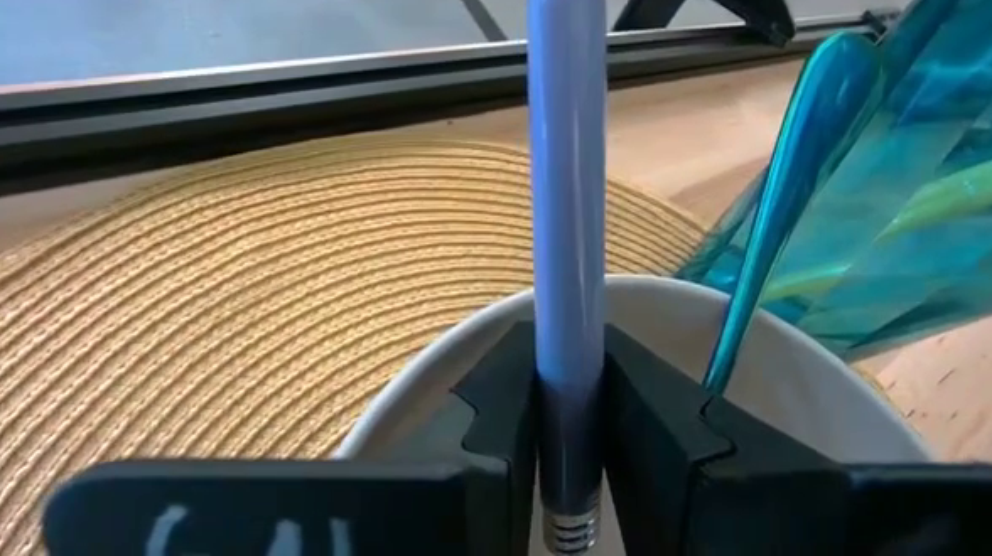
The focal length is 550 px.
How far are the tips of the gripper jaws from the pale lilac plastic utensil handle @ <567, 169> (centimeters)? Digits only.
4.8
